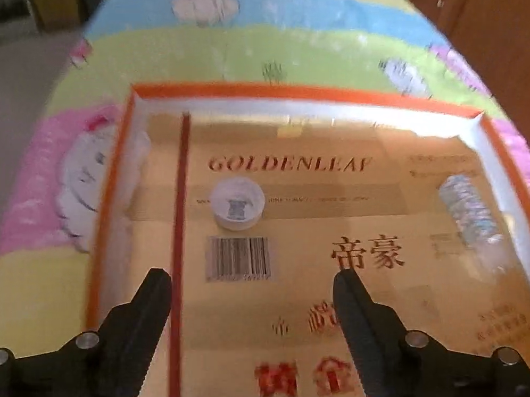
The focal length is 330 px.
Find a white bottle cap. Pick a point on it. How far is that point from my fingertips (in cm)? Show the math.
Where the fingertips would meet: pixel (255, 275), depth ≈ 13.1 cm
White bottle cap: pixel (238, 198), depth ≈ 19.0 cm
Ahead = object depth - fingertip depth = 19.0 - 13.1 = 5.9 cm
Right of the fingertips ≈ -1.0 cm
Down from the fingertips ≈ -3.0 cm
Total distance = sqrt(ahead^2 + right^2 + down^2) = sqrt(5.9^2 + (-1.0)^2 + (-3.0)^2) = 6.7 cm
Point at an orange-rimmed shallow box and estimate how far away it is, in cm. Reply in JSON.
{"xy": [253, 390], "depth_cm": 13.4}
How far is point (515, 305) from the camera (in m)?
0.169
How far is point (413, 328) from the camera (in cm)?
16.1
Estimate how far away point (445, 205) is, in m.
0.215
